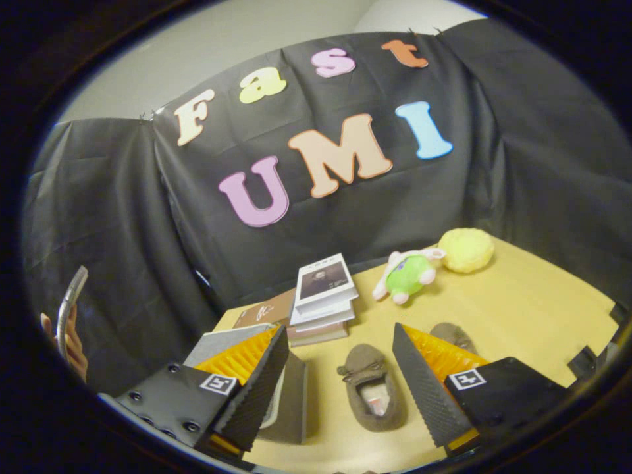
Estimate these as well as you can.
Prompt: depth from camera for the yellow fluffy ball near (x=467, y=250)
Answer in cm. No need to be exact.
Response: 49 cm.

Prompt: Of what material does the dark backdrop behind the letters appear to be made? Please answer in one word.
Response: Fabric

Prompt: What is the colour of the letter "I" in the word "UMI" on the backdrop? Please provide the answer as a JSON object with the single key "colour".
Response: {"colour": "blue"}

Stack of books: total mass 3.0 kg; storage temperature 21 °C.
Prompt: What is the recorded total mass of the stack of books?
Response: The recorded total mass of the stack of books is 3.0 kg.

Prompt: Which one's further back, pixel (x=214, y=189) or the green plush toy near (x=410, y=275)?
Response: Pixel (x=214, y=189).

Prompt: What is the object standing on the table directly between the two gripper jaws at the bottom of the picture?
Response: It is a shoe.

